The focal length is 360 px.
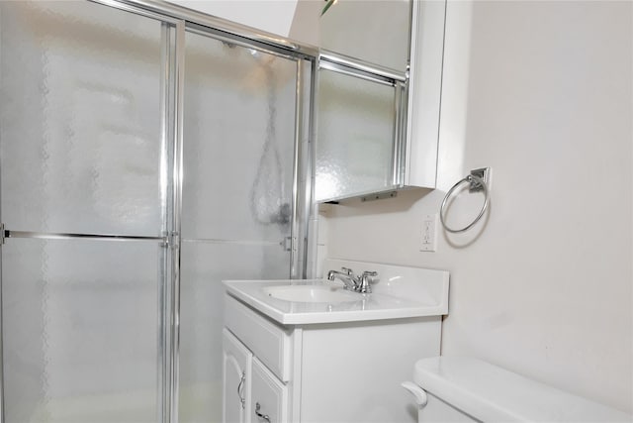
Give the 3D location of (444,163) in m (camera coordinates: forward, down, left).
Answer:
(1.11, -0.15, -0.39)

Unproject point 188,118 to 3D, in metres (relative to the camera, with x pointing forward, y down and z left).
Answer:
(1.56, -0.40, 0.55)

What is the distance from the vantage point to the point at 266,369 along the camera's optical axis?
1015mm

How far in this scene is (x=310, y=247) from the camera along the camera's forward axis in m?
1.79

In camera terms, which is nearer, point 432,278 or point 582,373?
point 582,373

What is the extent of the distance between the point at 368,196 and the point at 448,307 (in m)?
0.50

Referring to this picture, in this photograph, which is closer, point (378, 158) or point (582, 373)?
point (582, 373)

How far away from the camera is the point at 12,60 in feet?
4.28

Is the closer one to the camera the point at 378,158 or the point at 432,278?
the point at 432,278

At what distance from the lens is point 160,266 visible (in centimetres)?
152

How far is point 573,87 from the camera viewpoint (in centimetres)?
79

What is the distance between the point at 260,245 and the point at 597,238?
129 centimetres

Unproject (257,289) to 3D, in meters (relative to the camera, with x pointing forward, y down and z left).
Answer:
(1.27, 0.27, 0.21)

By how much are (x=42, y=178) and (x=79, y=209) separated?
0.16 meters

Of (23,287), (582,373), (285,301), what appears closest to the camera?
(582,373)

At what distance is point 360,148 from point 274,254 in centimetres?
66

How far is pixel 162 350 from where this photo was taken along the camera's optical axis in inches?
60.0

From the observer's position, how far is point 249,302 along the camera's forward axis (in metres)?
1.08

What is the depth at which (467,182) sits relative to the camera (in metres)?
1.03

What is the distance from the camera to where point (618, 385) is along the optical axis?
2.26 ft

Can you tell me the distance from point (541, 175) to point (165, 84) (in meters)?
1.40

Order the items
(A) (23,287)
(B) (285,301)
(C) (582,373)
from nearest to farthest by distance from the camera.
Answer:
(C) (582,373), (B) (285,301), (A) (23,287)

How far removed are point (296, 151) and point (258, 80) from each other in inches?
14.6
